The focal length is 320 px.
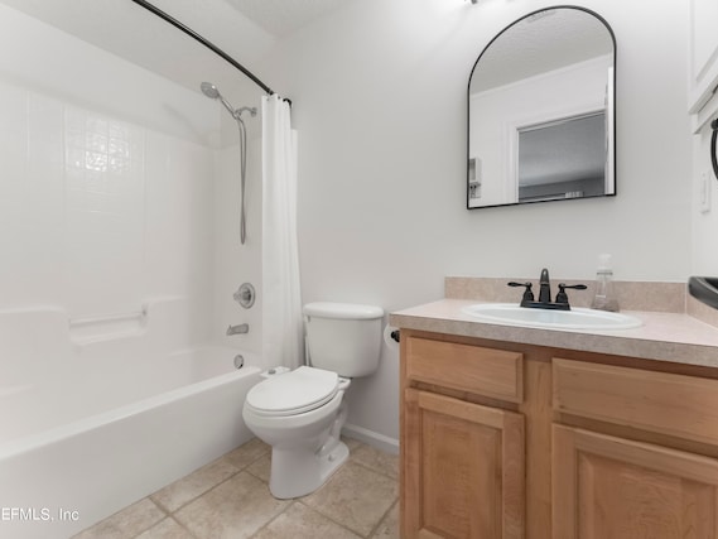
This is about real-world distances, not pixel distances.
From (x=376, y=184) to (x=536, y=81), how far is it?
2.54 feet

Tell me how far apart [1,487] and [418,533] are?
51.2 inches

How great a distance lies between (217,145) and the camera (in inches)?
94.8

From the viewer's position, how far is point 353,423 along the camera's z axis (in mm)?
1758

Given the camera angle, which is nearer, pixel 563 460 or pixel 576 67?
pixel 563 460

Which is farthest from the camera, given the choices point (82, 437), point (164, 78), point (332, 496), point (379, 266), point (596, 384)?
point (164, 78)

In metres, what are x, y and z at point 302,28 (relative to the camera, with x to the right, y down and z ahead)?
(-0.35, -1.44, 1.91)

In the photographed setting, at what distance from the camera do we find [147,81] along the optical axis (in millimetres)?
2034

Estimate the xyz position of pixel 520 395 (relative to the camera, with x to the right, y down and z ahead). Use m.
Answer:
(0.41, 0.33, 0.85)

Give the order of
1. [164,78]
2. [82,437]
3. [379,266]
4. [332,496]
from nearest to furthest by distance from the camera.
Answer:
[82,437] < [332,496] < [379,266] < [164,78]

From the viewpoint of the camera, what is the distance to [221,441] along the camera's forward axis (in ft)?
5.08

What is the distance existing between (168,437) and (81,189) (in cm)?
145

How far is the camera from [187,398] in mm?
1390

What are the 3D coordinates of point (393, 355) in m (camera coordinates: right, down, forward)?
(0.16, 0.43, 1.63)

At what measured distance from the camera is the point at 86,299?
5.79ft

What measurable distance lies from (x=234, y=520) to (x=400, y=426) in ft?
2.47

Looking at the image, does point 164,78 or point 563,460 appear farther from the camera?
point 164,78

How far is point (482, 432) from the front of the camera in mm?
907

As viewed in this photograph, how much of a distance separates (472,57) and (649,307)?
1205mm

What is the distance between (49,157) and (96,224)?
391 mm

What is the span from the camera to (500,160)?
1380 millimetres

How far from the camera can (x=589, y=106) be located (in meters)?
1.22

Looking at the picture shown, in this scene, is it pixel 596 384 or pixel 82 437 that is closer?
pixel 596 384
